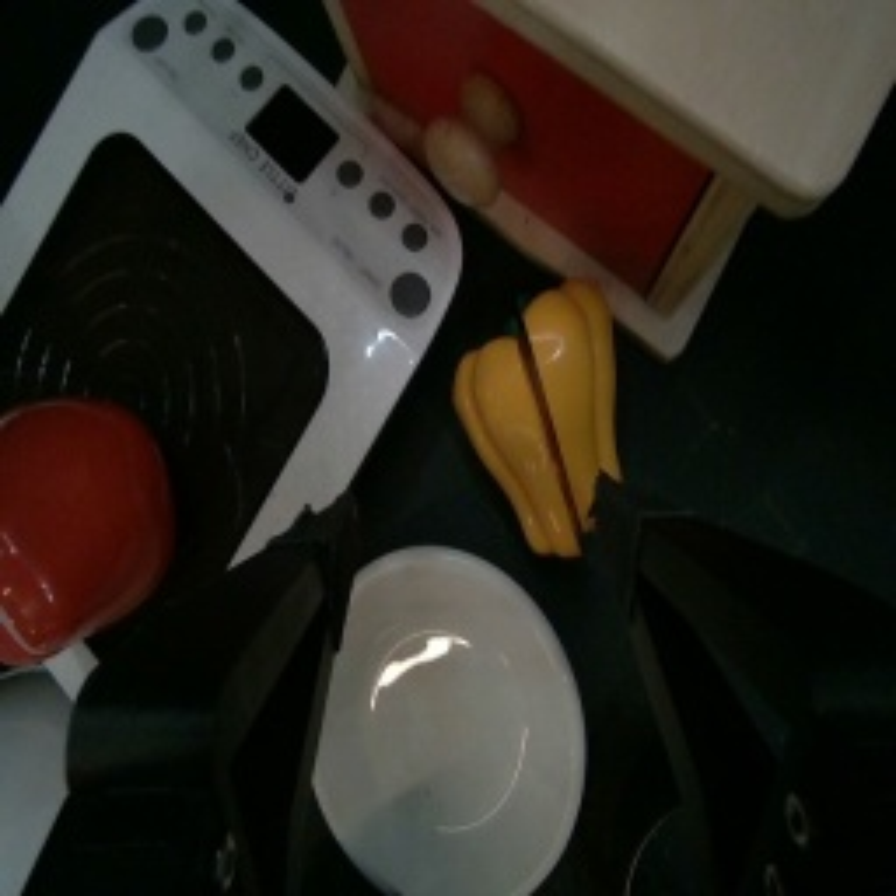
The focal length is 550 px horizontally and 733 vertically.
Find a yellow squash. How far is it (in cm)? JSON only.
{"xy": [572, 327], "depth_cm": 16.4}
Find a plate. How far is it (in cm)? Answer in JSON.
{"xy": [453, 750], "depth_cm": 18.6}
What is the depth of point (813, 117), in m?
0.090
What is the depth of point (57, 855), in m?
0.065
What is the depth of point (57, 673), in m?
0.184
